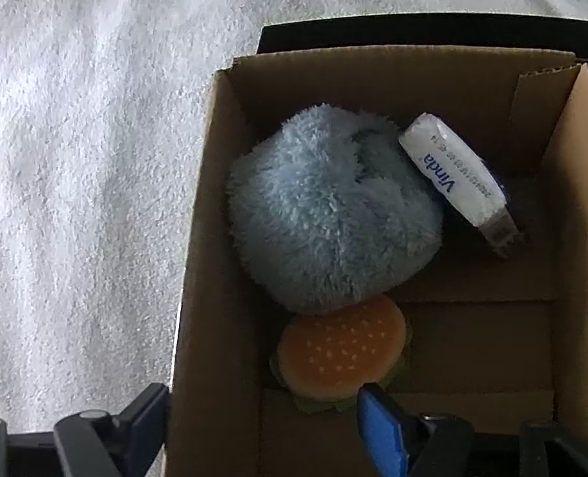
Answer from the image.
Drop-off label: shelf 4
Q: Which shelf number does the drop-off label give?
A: Shelf 4
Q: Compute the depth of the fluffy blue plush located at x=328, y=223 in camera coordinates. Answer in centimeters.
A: 15.1 cm.
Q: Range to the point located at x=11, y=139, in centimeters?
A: 35.9 cm.
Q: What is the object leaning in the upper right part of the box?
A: A white Vinda packet
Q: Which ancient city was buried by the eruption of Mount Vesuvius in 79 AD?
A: Pompeii was buried by the eruption of Mount Vesuvius in 79 AD.
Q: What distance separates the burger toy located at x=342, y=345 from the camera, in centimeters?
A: 18.6 cm.
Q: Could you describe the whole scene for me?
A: An open cardboard box sits on a white, textured cloth, with a few soft-looking items inside. There is a fluffy blue-grey ball-like plush, a toy burger with a seeded bun, and a white Vinda packet. Dark gripper fingers, one with a blue part, reach in from the bottom edge.
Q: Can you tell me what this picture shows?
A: It shows an open cardboard box on a white fabric surface, holding a fluffy blue plush, a toy burger and a small Vinda pack.
